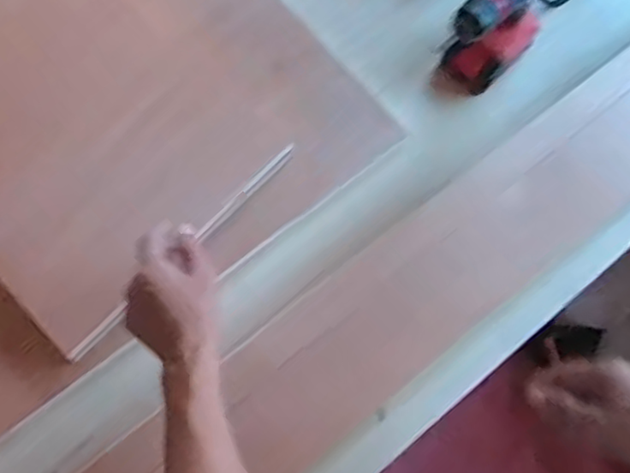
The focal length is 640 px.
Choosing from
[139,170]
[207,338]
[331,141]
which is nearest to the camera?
[207,338]

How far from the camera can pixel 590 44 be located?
0.976 metres

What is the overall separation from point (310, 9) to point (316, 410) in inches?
21.99

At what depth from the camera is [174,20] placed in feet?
2.718

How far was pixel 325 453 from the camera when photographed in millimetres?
727

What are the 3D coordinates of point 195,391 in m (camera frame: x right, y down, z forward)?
(-0.109, 0.136, 0.571)

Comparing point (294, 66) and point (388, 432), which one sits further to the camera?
point (294, 66)

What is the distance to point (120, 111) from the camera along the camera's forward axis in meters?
0.756

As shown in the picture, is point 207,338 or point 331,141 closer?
point 207,338

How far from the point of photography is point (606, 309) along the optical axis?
56.63 inches

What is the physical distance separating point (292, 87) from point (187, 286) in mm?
332

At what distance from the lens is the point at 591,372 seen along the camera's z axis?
632 mm

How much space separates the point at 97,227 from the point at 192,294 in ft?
0.598

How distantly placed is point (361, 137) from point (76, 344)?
42.9 cm

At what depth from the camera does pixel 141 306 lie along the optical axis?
598 millimetres

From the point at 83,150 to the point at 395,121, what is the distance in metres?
0.402

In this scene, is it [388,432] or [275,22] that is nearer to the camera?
[388,432]

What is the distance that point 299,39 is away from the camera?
84.8 centimetres

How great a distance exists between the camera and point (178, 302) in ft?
1.946

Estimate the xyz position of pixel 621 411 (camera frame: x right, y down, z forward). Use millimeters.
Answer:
(260, 149, 602)

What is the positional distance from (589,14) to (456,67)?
266mm

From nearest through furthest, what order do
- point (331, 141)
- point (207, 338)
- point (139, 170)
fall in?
point (207, 338)
point (139, 170)
point (331, 141)

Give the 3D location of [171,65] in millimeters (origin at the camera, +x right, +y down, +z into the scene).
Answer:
(-187, -221, 794)
